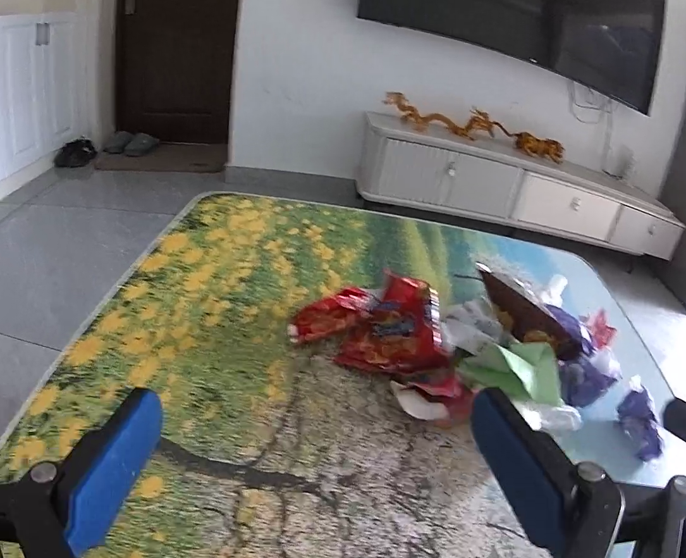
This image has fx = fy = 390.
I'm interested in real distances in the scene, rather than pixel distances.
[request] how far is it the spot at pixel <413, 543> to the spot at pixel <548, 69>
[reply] 1.9 metres
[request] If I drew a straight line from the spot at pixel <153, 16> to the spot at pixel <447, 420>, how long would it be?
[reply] 2.6 metres
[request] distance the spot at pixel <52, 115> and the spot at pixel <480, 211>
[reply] 2.3 metres
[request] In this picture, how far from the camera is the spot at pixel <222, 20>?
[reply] 1.8 metres
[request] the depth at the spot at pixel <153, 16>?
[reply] 1.8 metres
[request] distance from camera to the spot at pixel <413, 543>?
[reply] 0.2 metres
